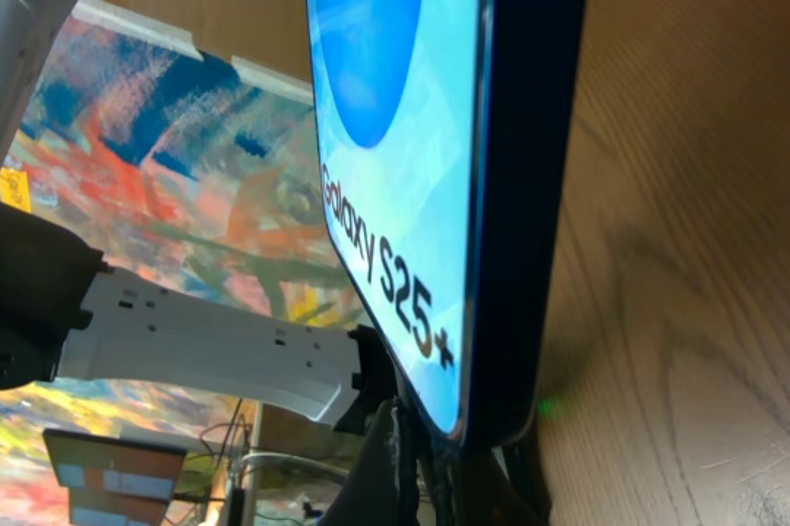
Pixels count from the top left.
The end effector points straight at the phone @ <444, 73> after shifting zero inches right and three inches up.
